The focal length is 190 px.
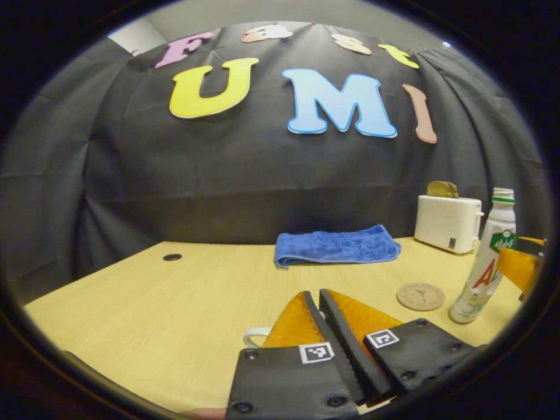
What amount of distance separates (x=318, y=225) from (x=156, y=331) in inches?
21.43

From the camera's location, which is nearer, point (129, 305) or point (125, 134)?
point (129, 305)

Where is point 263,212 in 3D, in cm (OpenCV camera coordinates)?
(-5.3, 0.9, 59.1)

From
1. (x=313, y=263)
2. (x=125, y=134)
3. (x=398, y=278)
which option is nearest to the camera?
(x=398, y=278)

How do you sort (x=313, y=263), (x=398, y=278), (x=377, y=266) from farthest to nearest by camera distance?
1. (x=313, y=263)
2. (x=377, y=266)
3. (x=398, y=278)

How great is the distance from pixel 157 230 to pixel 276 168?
0.520 metres

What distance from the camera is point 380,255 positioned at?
0.418 metres

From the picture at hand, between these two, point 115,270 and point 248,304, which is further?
point 115,270

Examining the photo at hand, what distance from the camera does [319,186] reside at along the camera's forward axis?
22.34 inches

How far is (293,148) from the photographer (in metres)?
0.554

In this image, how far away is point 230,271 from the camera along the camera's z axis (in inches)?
16.28

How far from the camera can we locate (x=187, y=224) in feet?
1.981

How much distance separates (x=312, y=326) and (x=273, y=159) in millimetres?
538

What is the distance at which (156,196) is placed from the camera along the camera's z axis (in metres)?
0.564

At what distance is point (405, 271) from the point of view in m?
0.327

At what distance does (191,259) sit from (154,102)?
0.704 m

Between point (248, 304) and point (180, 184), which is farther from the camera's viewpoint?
point (180, 184)

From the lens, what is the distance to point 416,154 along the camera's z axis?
52.6 cm

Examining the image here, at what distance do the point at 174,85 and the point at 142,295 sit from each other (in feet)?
2.739

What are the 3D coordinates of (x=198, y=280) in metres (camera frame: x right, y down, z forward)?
(-0.176, 0.174, 0.350)

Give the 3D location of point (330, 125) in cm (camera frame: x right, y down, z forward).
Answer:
(16.7, -31.0, 53.5)

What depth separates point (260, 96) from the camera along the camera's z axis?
534mm

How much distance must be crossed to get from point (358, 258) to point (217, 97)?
72.4cm
